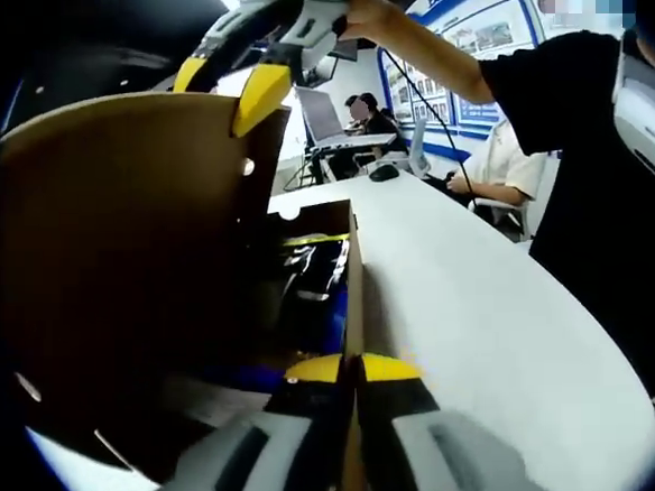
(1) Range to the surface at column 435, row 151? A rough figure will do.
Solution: Close to 2.49 m.
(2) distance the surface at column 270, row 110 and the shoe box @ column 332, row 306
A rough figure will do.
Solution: roughly 0.14 m
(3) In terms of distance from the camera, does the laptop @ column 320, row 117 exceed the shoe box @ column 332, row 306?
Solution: Yes
